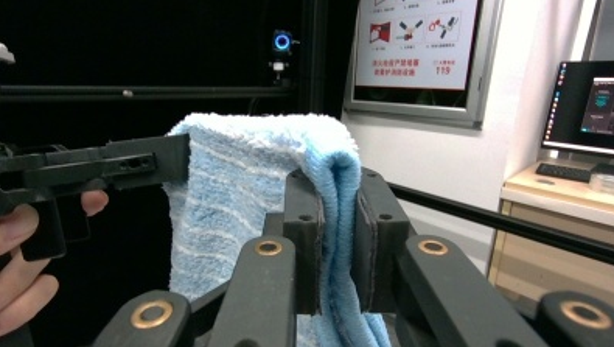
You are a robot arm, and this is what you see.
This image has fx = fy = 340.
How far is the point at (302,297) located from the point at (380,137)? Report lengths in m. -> 1.498
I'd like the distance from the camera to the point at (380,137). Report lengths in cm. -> 152.9
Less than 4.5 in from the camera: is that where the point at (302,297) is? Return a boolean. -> true
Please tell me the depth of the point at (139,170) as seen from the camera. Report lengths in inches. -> 6.4
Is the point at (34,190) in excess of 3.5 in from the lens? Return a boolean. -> true
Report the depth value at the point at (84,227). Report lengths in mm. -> 185
